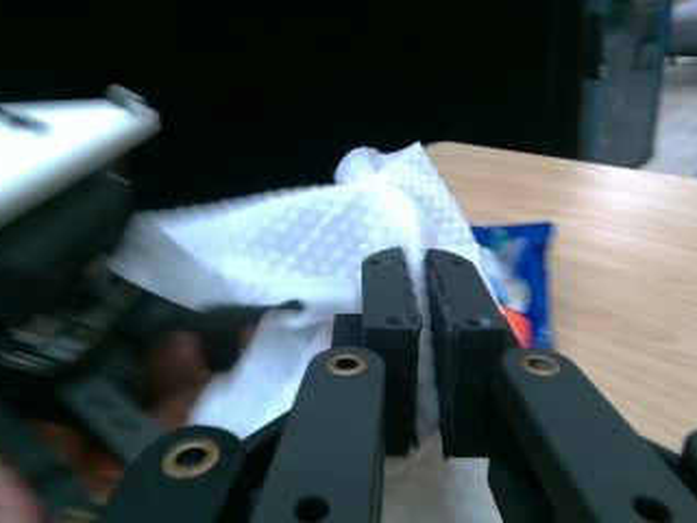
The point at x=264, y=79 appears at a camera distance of 116.5 centimetres.
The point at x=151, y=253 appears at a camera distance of 16.2 centimetres.
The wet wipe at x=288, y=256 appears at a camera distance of 13.0 centimetres.
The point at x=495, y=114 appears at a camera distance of 146.0 centimetres.
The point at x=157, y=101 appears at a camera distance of 102.4 centimetres.
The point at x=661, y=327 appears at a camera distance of 29.8 centimetres.
